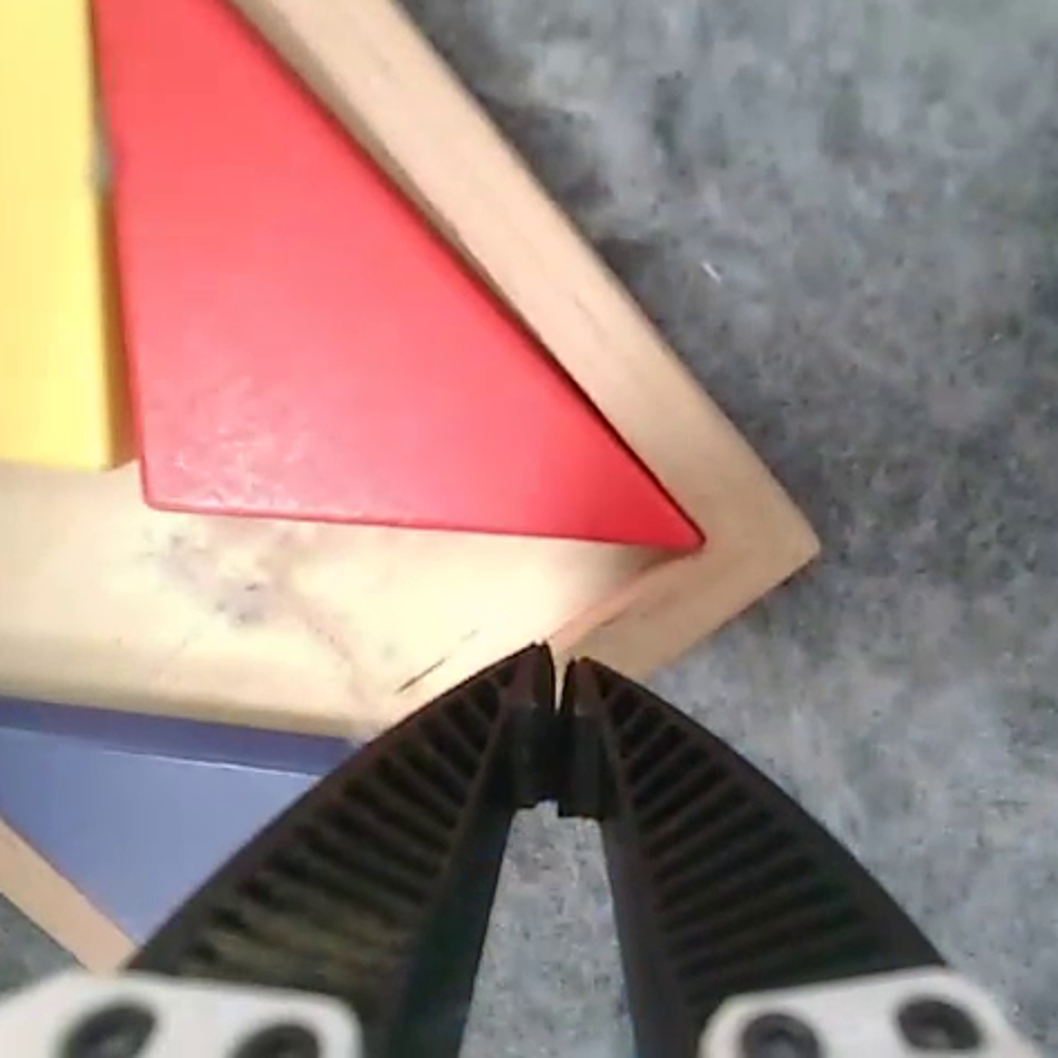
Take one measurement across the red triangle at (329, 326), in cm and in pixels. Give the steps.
Real size ≈ 4.8 cm
Edge pixels: (146, 494), (433, 232)
Apparent size = √((433 - 146)² + (494 - 232)²) = 389 px
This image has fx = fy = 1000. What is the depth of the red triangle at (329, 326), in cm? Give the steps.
Depth = focal length · real size / apparent size = 1000 · 4.8 / 389 = 12.3 cm
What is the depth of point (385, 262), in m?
0.114
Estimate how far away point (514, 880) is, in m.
0.150
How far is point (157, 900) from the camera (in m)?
0.144
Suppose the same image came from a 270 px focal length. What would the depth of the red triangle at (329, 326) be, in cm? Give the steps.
Depth = focal length · real size / apparent size = 270 · 4.8 / 389 = 3.3 cm
